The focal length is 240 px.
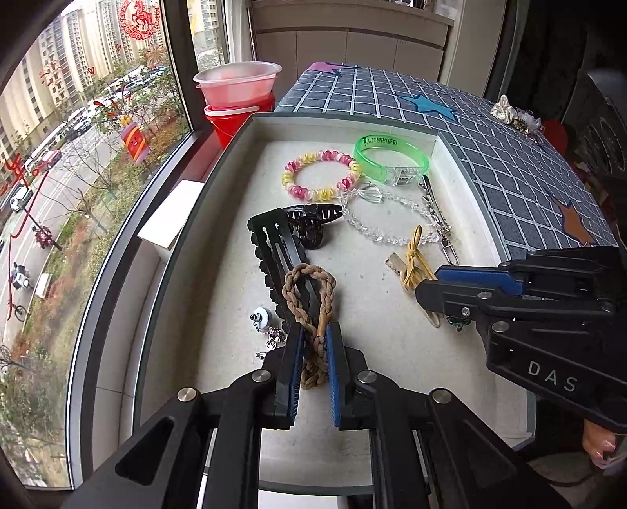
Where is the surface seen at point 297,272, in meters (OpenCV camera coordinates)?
(-0.011, 0.003, 0.137)

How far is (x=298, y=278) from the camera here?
5.44 inches

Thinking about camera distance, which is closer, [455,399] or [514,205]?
[455,399]

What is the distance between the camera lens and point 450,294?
110 mm

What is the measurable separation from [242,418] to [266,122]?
25.5 cm

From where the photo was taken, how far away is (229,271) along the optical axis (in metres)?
0.151

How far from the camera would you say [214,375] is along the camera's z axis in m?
0.117

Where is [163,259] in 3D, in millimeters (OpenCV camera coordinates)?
(-570, -30, 770)

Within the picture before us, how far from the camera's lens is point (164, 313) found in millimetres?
109

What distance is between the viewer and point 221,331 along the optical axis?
0.130 m

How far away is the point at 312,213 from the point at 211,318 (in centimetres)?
9.2

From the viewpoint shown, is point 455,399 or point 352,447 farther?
point 352,447

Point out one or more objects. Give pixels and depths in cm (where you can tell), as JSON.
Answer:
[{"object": "clear bead bracelet", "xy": [388, 219]}, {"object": "braided tan cord bracelet", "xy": [310, 309]}, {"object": "black comb clip", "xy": [274, 251], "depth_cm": 14.8}, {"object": "shallow grey tray", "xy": [235, 145], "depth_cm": 18.6}, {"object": "grey checked cloth", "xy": [510, 157], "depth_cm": 26.8}, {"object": "pink-and-yellow spiral hair tie", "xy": [320, 175]}]

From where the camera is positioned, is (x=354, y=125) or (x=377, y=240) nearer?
(x=377, y=240)

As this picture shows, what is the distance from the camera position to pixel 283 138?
0.766 ft

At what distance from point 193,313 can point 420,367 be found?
138 mm

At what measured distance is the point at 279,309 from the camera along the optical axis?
13.1 centimetres

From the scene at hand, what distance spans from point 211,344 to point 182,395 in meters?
0.065
